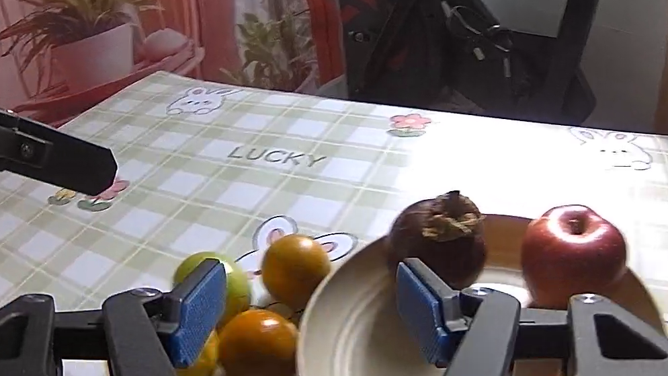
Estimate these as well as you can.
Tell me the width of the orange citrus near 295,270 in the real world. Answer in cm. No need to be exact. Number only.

4

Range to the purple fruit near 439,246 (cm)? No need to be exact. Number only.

25

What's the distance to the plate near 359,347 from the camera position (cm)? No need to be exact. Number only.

26

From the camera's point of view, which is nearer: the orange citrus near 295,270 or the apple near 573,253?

apple

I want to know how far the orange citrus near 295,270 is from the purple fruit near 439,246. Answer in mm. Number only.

82

